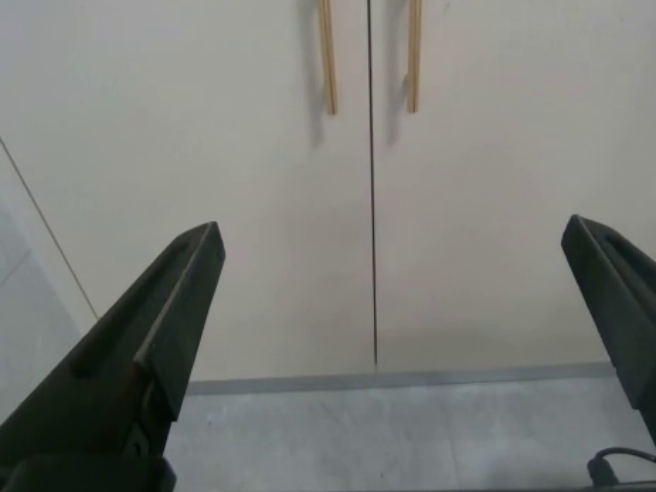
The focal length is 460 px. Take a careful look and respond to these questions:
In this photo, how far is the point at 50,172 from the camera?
1.771ft

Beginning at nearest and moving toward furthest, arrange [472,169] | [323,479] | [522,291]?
[472,169], [522,291], [323,479]

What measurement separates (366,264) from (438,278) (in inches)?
4.12

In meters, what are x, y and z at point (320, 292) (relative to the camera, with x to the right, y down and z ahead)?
(-0.009, 0.066, 0.649)

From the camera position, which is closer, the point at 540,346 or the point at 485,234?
the point at 485,234

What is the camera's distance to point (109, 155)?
52.5 cm

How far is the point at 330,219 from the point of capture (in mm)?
573

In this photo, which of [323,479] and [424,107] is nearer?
[424,107]

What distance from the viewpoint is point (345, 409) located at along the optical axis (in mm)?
815

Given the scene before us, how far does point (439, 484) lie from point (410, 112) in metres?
0.58

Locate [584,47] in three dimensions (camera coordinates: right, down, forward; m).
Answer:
(0.254, -0.197, 0.441)

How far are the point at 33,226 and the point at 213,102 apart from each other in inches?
11.32

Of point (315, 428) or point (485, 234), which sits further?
point (315, 428)

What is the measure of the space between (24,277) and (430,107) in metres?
0.53

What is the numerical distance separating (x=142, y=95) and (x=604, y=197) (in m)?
0.54

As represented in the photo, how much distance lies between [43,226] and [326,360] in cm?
43.1

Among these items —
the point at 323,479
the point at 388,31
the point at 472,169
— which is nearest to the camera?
the point at 388,31

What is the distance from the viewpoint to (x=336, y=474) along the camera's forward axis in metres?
0.74

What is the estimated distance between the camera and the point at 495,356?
731 millimetres

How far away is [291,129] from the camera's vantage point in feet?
1.65

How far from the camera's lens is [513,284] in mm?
635

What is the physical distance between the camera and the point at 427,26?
43.5cm

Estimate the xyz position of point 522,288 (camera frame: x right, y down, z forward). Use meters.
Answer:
(0.277, 0.061, 0.639)
